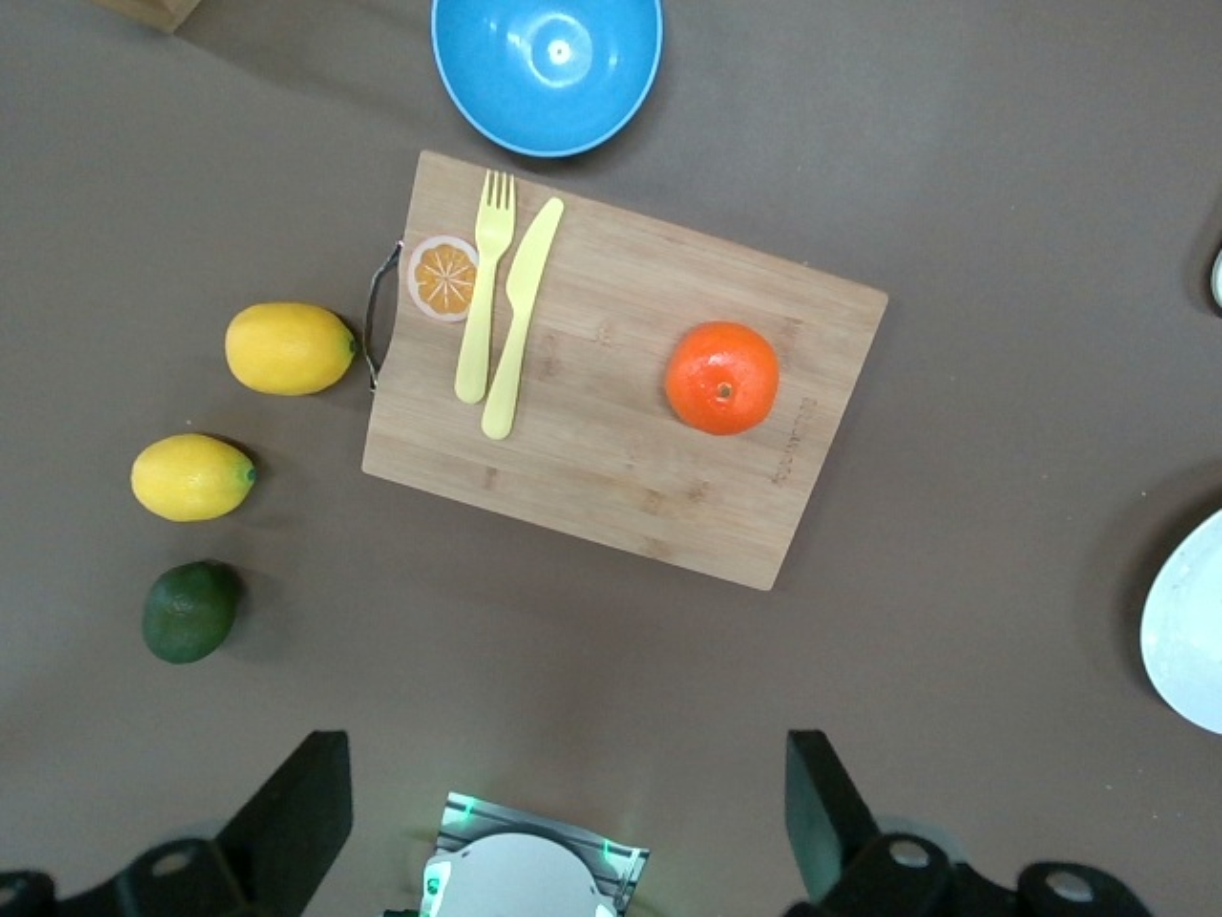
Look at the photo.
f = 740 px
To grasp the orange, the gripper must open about 0.072 m.
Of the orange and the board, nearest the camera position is the orange.
